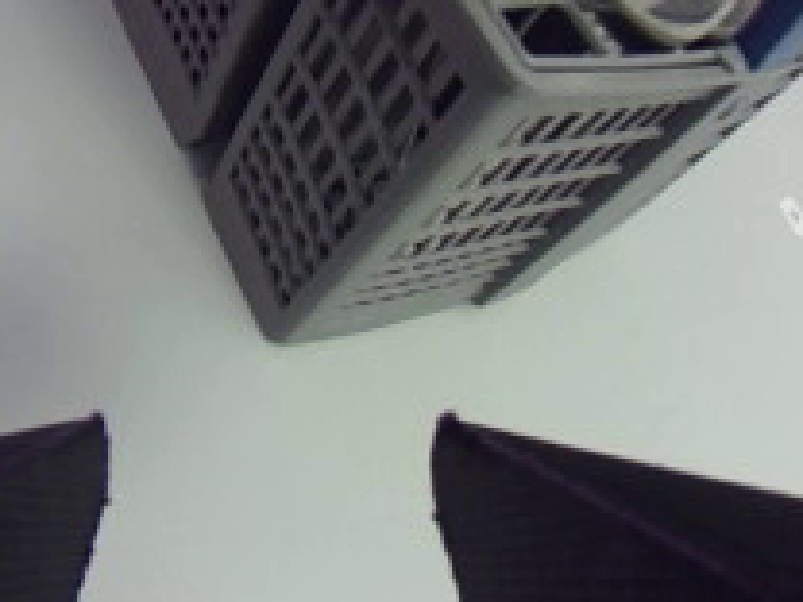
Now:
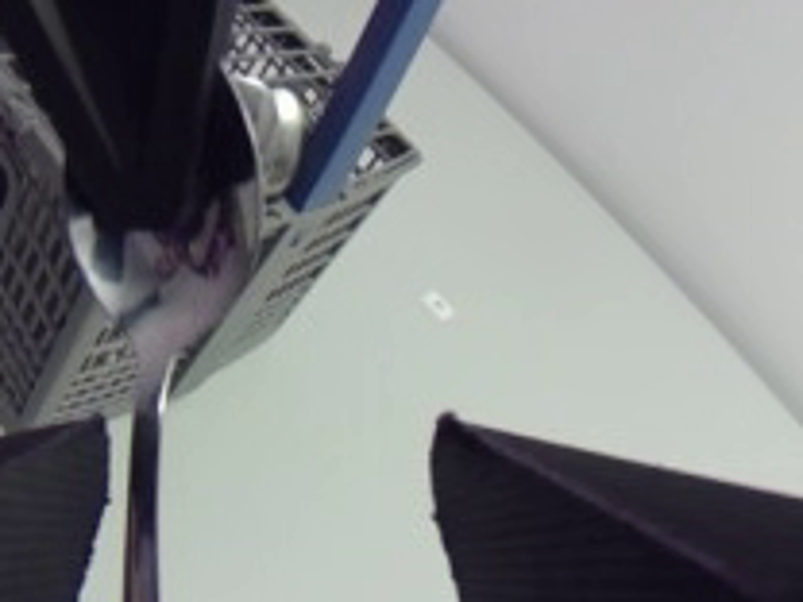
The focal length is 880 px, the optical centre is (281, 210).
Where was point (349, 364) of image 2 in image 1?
[698, 277]
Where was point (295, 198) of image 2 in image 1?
[750, 48]
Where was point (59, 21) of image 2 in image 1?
moved
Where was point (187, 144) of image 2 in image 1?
moved
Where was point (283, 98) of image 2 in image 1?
out of view
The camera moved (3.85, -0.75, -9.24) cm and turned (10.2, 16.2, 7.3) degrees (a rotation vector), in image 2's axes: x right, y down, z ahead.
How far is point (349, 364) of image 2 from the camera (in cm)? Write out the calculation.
Same point in image 1: (698, 277)
Lens distortion: too large to triangulate
Depth: about 41.4 cm
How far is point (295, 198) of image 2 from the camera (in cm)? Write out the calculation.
Same point in image 1: (750, 48)
Lens distortion: too large to triangulate
Depth: about 26.9 cm
